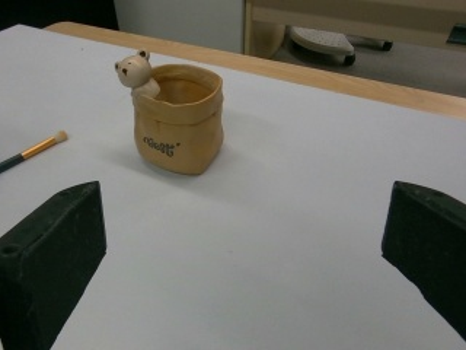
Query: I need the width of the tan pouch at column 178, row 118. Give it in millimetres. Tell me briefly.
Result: roughly 72 millimeters
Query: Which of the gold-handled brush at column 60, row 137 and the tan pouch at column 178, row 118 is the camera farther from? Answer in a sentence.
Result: It would be the gold-handled brush.
